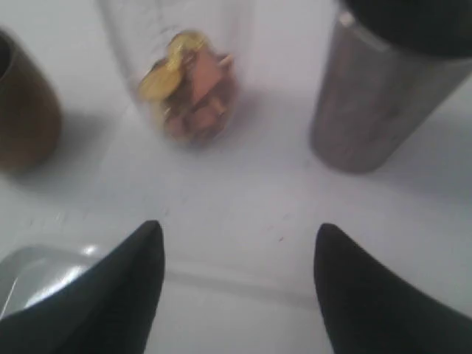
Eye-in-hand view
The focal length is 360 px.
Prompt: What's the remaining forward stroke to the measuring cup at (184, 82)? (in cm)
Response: Approx. 13.2 cm.

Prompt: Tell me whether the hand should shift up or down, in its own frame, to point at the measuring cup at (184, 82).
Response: Up.

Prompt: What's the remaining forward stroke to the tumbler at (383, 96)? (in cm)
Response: Approx. 8.8 cm.

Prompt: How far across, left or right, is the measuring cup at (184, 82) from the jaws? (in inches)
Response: Left: 1.3 in.

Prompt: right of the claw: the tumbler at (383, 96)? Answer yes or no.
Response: Yes.

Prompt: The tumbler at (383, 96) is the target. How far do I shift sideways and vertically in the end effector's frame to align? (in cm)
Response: Right: 7.7 cm, then up: 3.9 cm.

